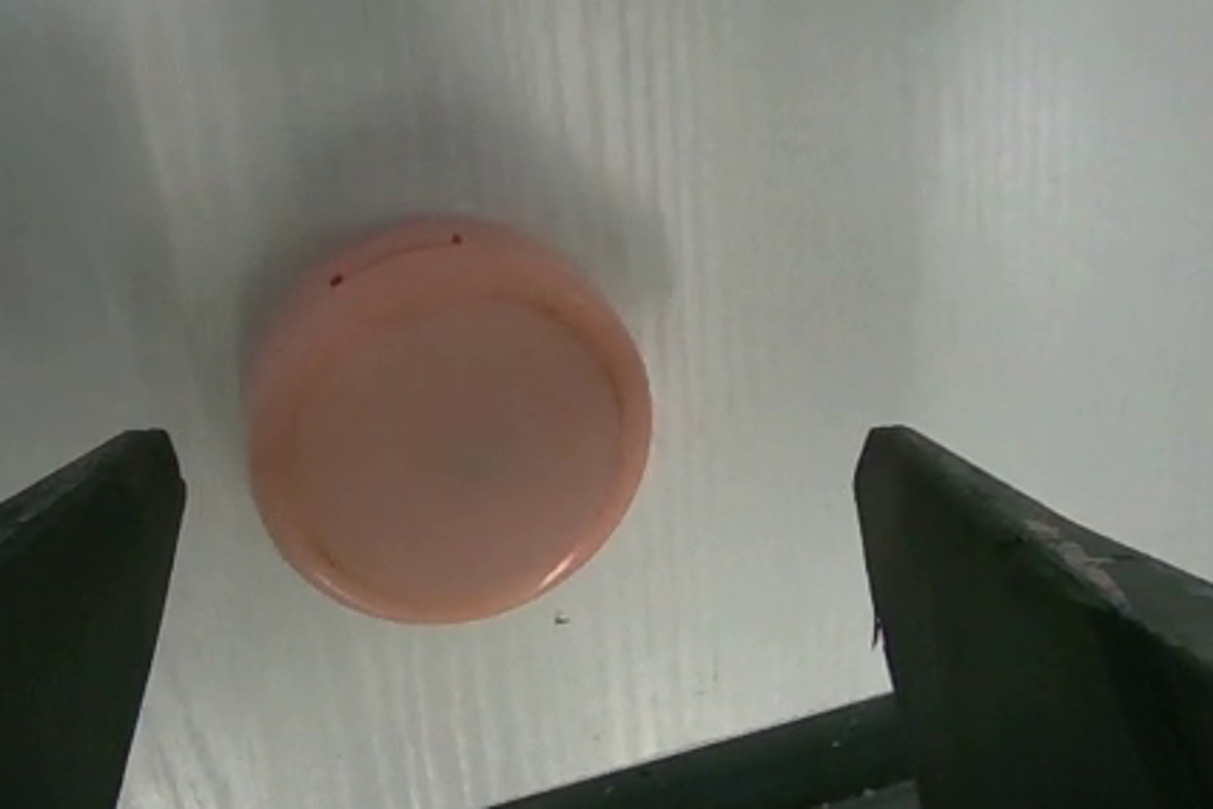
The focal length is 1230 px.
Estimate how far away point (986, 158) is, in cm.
18.6
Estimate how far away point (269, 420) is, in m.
0.155
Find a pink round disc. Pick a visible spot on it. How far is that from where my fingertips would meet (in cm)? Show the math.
Where the fingertips would meet: at (516, 457), depth ~ 14.9 cm
Pink round disc: at (445, 423), depth ~ 15.9 cm
Forward = object depth - fingertip depth = 15.9 - 14.9 = 1.0 cm
Right of the fingertips ~ -0.9 cm
Down from the fingertips ~ -0.3 cm
Straight-line distance = sqrt(forward**2 + right**2 + down**2) = sqrt(1.0**2 + (-0.9)**2 + (-0.3)**2) = 1.4 cm
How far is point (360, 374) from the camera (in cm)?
15.4
